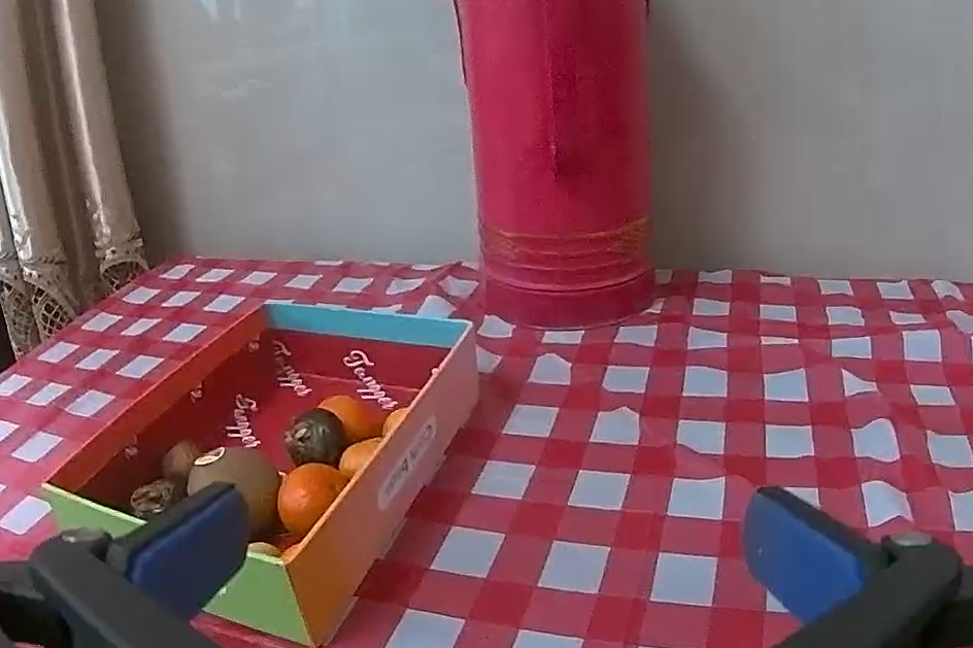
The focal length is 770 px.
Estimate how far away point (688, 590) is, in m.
0.349
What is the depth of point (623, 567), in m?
0.369
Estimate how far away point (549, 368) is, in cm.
55.9
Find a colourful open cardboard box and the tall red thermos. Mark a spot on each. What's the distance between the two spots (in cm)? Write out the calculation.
Colourful open cardboard box: at (407, 487), depth ~ 41.6 cm
Tall red thermos: at (561, 96), depth ~ 52.1 cm
Gap in the image plane ~ 26.5 cm
Depth gap = 52.1 - 41.6 = 10.5 cm
Distance = sqrt(gap in the image plane**2 + depth gap**2) = sqrt(26.5**2 + 10.5**2) = 28.5 cm
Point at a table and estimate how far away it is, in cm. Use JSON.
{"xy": [879, 436], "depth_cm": 43.8}
